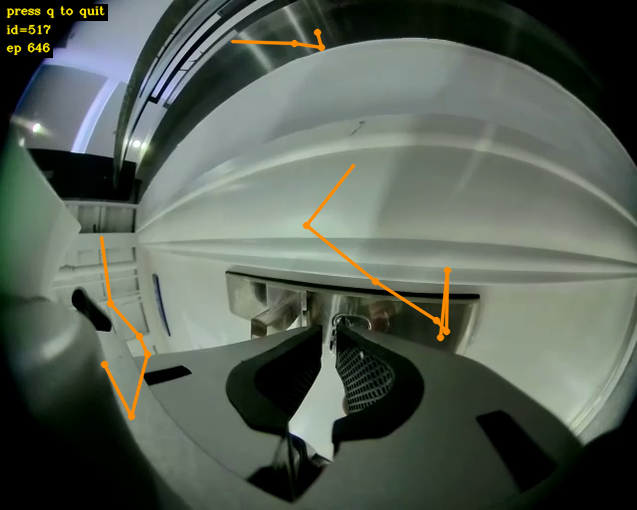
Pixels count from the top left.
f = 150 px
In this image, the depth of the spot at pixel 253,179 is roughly 0.13 m.
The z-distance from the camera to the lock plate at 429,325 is 0.12 m.
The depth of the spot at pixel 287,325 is 0.16 m.
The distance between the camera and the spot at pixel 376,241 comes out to 0.11 m.
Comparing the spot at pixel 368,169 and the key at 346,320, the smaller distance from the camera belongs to the spot at pixel 368,169.
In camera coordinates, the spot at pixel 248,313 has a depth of 0.20 m.
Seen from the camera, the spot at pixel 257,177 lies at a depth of 0.13 m.
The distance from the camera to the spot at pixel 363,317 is 0.14 m.
